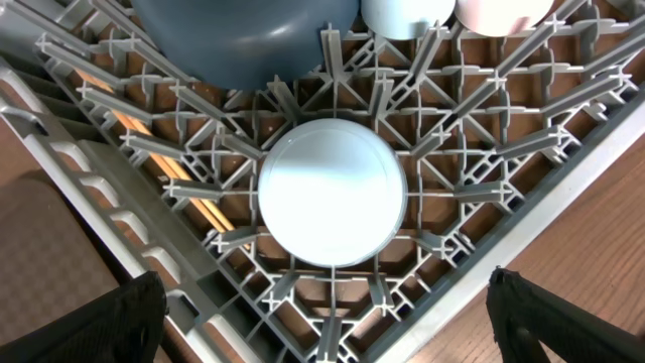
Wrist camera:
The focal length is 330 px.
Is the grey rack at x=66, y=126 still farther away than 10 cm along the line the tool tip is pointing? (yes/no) Yes
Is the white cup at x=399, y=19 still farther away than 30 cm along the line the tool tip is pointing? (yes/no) No
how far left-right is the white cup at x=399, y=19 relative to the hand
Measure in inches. Right 2.3 in
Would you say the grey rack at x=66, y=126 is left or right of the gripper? Left
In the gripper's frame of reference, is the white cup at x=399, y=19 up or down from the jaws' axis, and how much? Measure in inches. Up 3.1 in
